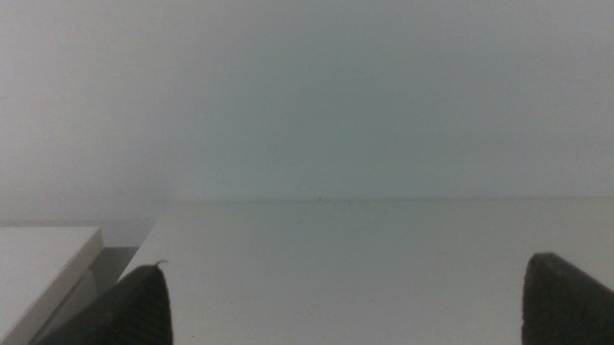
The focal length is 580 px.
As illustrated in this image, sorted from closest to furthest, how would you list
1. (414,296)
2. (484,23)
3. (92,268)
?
(414,296), (484,23), (92,268)

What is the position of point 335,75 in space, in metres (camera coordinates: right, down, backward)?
(0.030, -0.102, -0.610)

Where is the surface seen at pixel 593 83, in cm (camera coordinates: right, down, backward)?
(29.6, -9.2, -59.4)

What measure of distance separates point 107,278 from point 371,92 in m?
0.33

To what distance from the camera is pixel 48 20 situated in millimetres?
610

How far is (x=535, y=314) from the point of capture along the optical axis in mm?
112

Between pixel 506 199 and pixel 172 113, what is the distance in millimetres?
382

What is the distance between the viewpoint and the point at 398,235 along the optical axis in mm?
588

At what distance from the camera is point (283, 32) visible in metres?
0.60

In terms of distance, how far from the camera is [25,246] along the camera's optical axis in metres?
0.60

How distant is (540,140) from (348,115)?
0.685ft

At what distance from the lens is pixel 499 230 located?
58.9 centimetres

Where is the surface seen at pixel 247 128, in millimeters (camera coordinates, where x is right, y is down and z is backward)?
(-65, -48, -641)

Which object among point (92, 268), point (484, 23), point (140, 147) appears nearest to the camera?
point (484, 23)

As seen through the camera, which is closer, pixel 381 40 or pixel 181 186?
pixel 381 40

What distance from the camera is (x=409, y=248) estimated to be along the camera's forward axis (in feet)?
1.85

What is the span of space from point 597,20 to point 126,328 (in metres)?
0.59

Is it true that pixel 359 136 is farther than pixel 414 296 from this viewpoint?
Yes

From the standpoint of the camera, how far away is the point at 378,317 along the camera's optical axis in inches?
18.40

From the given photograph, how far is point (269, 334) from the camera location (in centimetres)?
45.6

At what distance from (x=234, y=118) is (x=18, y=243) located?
0.822 feet

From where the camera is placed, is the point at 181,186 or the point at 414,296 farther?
the point at 181,186
